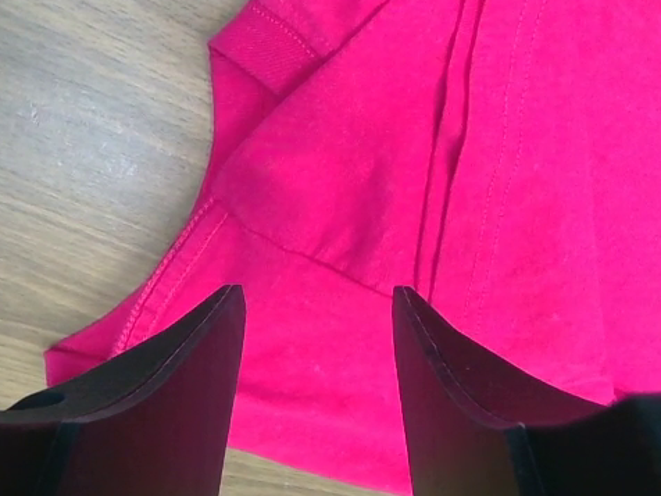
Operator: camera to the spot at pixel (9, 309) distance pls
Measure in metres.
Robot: Around 0.212m.
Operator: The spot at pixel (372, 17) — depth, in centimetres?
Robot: 18.2cm, roughly.
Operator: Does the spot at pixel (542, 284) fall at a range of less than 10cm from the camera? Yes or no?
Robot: No.
